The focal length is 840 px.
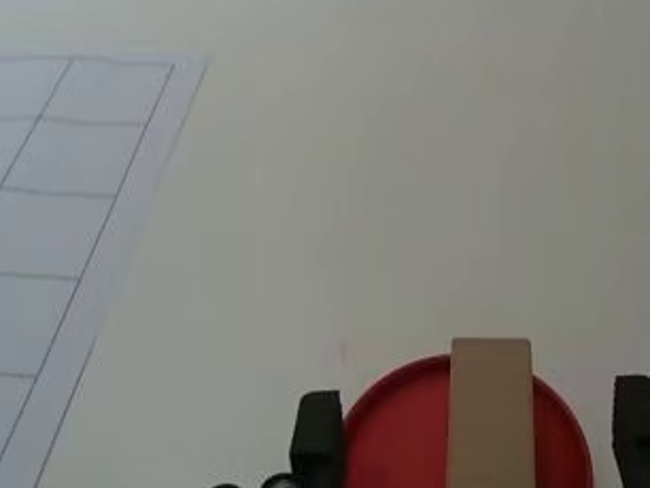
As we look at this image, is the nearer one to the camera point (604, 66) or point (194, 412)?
point (194, 412)

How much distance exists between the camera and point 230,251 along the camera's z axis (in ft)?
0.86

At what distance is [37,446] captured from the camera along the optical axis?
237 mm

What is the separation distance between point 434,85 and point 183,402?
13.3cm

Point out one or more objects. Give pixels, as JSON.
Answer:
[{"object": "stamp", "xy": [493, 459]}]

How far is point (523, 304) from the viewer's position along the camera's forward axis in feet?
0.77

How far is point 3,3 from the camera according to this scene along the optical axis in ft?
1.12

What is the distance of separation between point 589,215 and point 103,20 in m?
0.20

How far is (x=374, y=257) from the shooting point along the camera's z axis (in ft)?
0.82

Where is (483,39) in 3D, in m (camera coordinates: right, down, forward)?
(0.057, -0.074, 0.296)

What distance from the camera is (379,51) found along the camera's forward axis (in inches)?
11.80

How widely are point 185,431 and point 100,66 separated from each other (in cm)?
14.8

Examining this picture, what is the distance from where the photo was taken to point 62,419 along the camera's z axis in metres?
0.24

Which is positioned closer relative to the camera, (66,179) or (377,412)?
(377,412)

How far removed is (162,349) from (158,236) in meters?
0.04

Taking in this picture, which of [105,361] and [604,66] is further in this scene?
[604,66]

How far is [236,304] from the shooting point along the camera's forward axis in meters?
0.25

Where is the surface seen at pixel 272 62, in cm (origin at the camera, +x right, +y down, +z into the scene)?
(-1.8, -6.5, 30.4)
